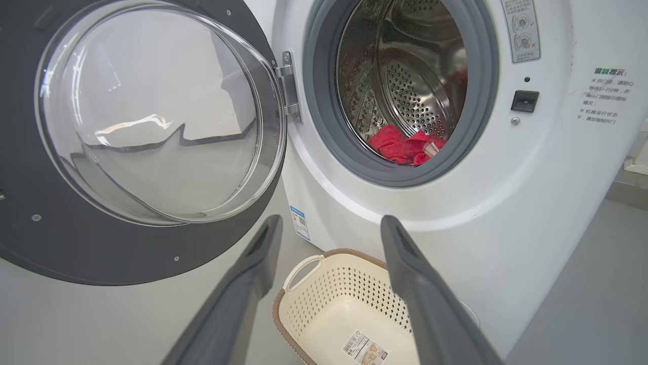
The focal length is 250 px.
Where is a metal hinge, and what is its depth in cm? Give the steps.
Pixel: (284, 71)
Endpoints: (282, 55), (290, 114)
Apparent size = sqrt((290 - 282)^2 + (114 - 55)^2) = 60 px
Actual size: about 11.1 cm
Distance from the camera = focal length * actual size / apparent size = 250 * 11.1 / 60 = 46.2 cm
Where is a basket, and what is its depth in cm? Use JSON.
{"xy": [340, 316], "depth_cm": 52.2}
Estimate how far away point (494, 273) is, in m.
0.338
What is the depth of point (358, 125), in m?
0.555
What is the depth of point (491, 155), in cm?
29.6
